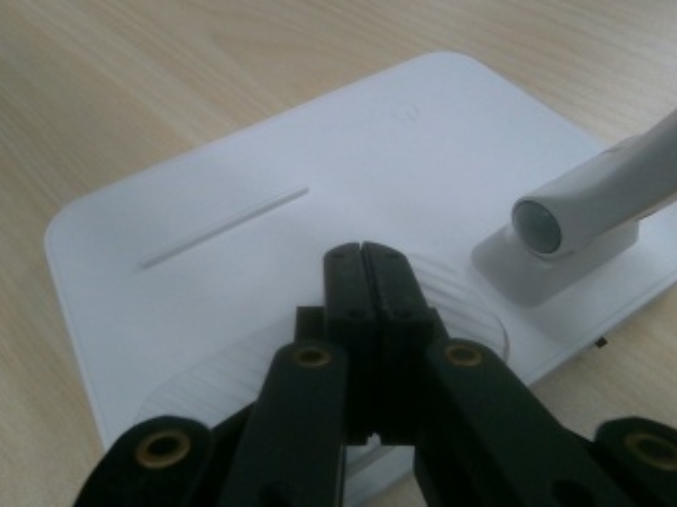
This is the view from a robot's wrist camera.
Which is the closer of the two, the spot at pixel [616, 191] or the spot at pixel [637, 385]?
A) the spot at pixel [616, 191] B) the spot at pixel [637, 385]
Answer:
A)
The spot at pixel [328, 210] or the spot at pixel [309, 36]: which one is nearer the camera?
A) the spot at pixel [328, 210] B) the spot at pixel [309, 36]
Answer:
A)
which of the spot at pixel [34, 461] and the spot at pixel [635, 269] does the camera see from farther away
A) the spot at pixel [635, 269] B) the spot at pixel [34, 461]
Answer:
A)
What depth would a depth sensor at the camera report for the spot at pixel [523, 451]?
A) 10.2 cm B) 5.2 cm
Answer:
B)
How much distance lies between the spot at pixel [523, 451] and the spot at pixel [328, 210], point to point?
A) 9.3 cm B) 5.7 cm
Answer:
A)
